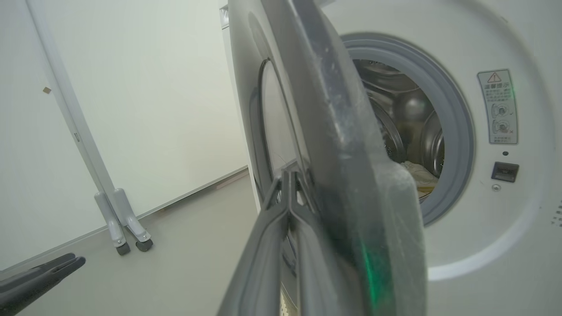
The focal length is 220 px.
Query: Is the surface at [171, 217] at a shallower depth than the surface at [468, 221]? Answer in JSON.
Result: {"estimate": false}
Query: I need to know if the surface at [130, 43] is closer than 50 in to the camera. Answer in JSON.
Result: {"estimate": true}
Query: From where the camera is, is the surface at [515, 94] the more distant one compared to the surface at [210, 171]? Answer in JSON.
Result: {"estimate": false}
